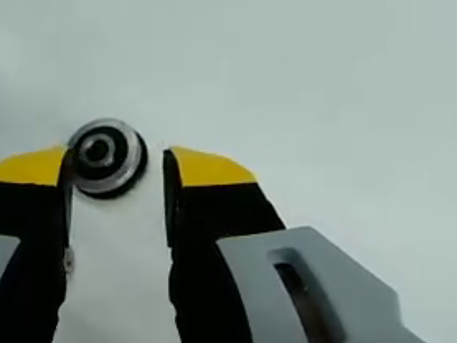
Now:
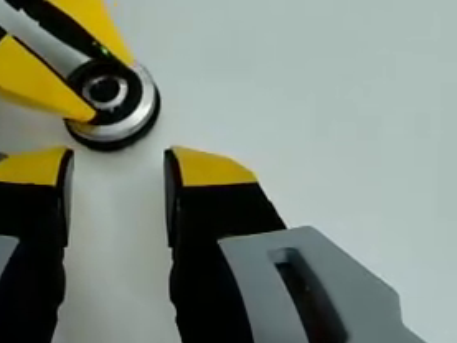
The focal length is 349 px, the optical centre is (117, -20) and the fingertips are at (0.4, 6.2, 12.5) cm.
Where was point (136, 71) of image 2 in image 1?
[119, 128]
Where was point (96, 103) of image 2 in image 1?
[91, 162]
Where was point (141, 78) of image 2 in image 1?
[127, 135]
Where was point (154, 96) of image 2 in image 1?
[141, 147]
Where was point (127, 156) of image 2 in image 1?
[124, 199]
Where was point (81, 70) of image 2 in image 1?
[76, 136]
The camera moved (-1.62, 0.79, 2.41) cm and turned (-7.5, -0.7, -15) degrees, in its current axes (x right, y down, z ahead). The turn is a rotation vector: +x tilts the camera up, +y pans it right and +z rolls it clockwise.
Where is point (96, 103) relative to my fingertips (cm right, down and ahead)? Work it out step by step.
Same point in image 1: (91, 162)
Lens distortion: too large to triangulate
Depth by eye ≈ 13.5 cm
Right of the camera ≈ -0.9 cm
Down from the camera ≈ 5.0 cm
From the fingertips = (right, down, depth) - fingertips = (-0.9, 5.0, 13.5) - (0.4, 6.2, 12.5) = (-1.3, -1.2, 1.0) cm
Between the fingers? maybe
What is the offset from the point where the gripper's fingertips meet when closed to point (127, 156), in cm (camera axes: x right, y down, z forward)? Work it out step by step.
Same point in image 1: (124, 199)
Lens distortion: too large to triangulate
Depth by eye ≈ 13.4 cm
Right of the camera ≈ 0.4 cm
Down from the camera ≈ 7.4 cm
From the fingertips = (right, down, depth) - fingertips = (0.4, 7.4, 13.4) - (0.4, 6.2, 12.5) = (0.0, 1.2, 0.9) cm
Between the fingers? maybe
